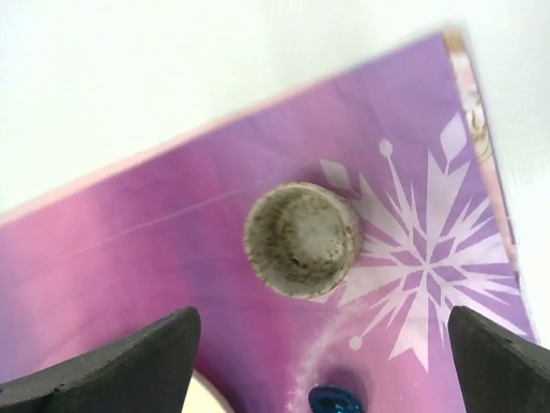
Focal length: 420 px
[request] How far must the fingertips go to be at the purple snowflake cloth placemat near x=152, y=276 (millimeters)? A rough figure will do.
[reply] About 240 millimetres from the purple snowflake cloth placemat near x=152, y=276.
